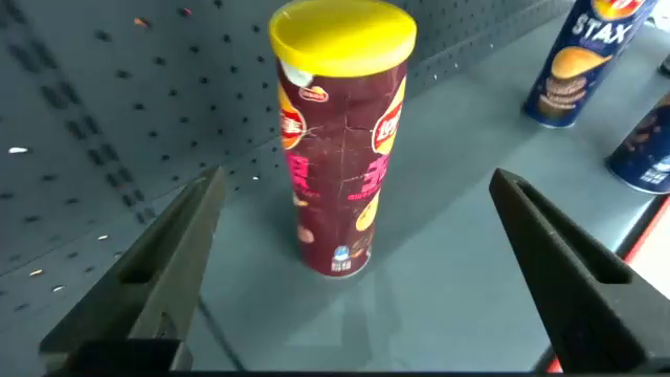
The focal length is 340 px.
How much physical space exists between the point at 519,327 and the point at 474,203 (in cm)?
12.6

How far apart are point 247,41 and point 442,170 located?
0.799 ft

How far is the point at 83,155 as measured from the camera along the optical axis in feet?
0.812

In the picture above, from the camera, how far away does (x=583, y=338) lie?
0.257ft

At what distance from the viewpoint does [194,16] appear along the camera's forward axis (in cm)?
24.2

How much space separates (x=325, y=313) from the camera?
0.292 meters

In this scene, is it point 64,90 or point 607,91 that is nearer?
point 64,90

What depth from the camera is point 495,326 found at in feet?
0.910

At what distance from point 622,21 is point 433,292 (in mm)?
322

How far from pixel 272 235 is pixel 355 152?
177 millimetres

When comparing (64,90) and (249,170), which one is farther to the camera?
(249,170)

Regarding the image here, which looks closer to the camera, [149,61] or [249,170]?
[149,61]

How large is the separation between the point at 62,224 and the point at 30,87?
10.8cm

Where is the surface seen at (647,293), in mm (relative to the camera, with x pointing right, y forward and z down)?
(68, 75, 21)

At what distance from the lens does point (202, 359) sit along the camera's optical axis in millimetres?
269

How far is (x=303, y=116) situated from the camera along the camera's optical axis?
0.597 feet

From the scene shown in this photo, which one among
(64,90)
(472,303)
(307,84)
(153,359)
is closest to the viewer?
(153,359)

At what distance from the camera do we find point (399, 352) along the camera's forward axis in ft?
0.886

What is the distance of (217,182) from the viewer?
121 mm

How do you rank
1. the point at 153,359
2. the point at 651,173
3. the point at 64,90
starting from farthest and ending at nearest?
the point at 651,173
the point at 64,90
the point at 153,359

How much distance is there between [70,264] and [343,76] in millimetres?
281

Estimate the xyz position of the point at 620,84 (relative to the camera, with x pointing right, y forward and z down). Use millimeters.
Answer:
(425, 511, -165)

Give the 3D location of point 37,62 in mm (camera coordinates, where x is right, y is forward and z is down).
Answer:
(-178, 204, -79)
